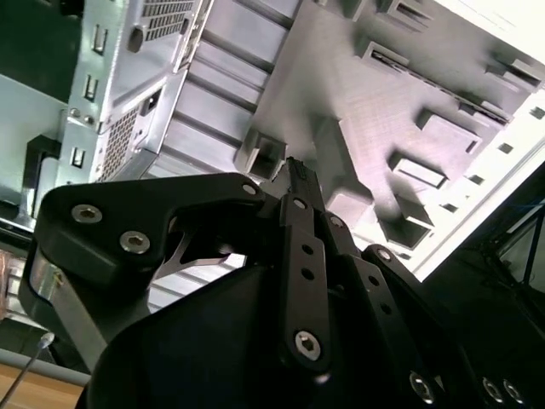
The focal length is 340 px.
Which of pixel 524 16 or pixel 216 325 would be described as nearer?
pixel 216 325

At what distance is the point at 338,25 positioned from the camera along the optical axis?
0.276 m

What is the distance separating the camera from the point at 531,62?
0.287m

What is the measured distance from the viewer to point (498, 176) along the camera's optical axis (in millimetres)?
348

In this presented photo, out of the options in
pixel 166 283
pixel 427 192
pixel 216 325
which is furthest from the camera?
pixel 166 283

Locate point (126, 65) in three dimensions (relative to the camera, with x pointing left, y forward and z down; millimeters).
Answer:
(67, 154, -63)

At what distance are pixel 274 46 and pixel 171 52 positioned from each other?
105 millimetres

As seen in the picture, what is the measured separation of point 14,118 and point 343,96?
0.245 meters

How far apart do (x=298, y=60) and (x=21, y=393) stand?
39.84 inches

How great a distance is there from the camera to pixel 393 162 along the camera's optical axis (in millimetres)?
330

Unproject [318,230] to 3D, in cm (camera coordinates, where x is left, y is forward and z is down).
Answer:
(-1.7, 12.6, 1.1)

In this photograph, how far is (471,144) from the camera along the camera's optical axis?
0.314 metres

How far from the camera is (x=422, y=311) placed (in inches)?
4.04

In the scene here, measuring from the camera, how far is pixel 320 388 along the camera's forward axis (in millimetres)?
64

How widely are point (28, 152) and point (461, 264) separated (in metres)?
1.528

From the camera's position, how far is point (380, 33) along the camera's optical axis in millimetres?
278

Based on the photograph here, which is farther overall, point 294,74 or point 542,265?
point 542,265

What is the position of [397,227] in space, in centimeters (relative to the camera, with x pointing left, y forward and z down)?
(-13.8, 37.1, 2.8)

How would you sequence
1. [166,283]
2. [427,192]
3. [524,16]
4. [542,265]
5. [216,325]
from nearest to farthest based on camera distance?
[216,325], [524,16], [427,192], [166,283], [542,265]

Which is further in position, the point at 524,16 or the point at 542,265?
the point at 542,265

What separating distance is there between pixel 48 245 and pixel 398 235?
341 mm

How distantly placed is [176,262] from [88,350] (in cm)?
3.6

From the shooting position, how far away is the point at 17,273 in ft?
1.472
